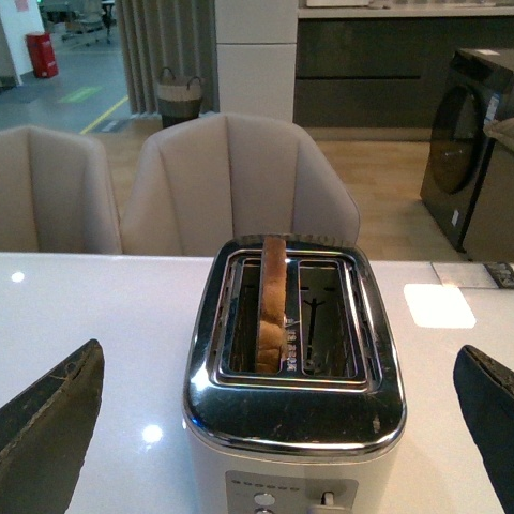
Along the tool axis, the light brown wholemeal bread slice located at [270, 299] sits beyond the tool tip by 18 centimeters.
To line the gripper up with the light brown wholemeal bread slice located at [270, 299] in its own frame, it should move 1 centimeter to the right and 11 centimeters down.
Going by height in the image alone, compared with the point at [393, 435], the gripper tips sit higher.
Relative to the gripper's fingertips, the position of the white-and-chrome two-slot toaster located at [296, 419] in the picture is lower.
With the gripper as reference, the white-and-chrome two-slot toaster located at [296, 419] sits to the right.
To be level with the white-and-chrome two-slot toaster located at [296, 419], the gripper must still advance 10 centimeters.
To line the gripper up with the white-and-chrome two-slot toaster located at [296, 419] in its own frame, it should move 2 centimeters to the right and 15 centimeters down.
